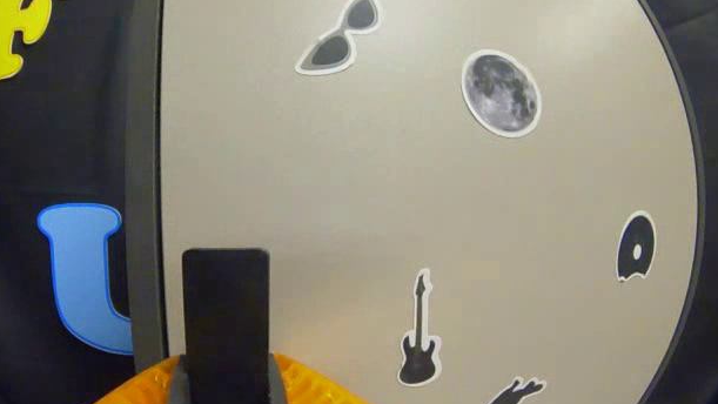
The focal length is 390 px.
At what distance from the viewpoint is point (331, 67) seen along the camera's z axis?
15.0 cm

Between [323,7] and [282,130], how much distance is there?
0.230ft

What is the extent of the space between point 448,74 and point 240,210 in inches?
4.50

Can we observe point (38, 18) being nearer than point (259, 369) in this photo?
No

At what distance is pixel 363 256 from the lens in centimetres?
14.9

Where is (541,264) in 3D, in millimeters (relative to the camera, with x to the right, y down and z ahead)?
(94, 34, 172)

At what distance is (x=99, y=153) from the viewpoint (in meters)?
0.468

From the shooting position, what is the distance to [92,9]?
46.9cm

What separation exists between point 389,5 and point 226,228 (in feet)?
0.450

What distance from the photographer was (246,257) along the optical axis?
0.369ft

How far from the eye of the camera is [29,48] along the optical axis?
425mm

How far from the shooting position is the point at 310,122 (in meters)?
0.146

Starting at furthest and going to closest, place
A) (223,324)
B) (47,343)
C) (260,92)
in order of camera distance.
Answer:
(47,343), (260,92), (223,324)

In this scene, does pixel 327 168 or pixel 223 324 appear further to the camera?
pixel 327 168

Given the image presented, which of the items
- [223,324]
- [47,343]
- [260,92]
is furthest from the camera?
[47,343]

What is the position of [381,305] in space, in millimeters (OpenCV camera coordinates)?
(11, 47, 150)

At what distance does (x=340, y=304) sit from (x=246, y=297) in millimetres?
46

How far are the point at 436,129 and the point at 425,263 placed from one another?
2.47 inches

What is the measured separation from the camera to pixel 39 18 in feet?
1.410

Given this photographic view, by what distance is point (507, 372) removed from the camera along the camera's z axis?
172 mm

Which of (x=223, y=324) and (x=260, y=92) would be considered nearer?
(x=223, y=324)

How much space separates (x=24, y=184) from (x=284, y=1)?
0.562m

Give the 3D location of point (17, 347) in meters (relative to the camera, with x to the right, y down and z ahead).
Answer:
(-0.510, 0.288, 0.375)
